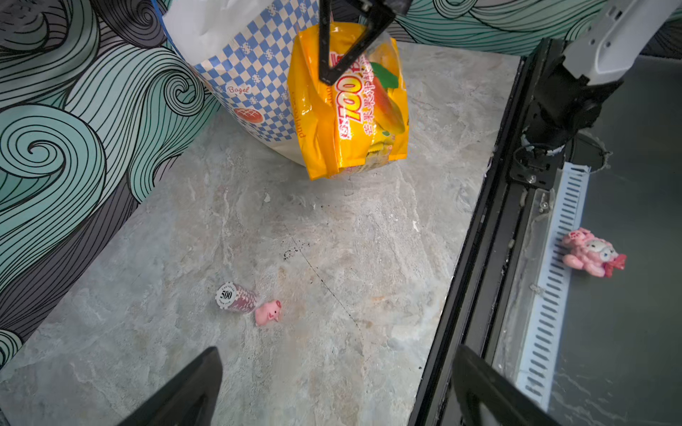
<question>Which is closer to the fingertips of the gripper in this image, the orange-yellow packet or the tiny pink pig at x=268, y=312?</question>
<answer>orange-yellow packet</answer>
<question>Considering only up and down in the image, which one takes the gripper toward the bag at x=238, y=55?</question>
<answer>up</answer>
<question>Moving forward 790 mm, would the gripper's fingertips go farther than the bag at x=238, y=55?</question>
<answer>yes</answer>
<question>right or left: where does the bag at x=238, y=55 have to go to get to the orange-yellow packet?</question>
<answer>right</answer>
